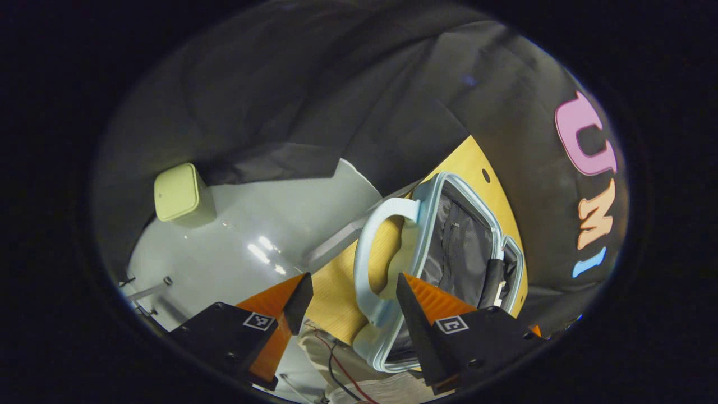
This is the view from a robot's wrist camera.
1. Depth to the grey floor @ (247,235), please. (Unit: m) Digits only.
0.73
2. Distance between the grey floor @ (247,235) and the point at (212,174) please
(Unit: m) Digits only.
0.37
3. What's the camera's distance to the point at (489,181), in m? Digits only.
0.50
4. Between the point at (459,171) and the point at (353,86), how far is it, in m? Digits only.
0.48
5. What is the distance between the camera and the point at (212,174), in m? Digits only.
0.57
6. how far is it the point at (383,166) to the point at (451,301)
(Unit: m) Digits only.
0.93
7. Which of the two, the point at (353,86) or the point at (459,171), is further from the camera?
point at (353,86)
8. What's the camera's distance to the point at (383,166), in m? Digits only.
0.96
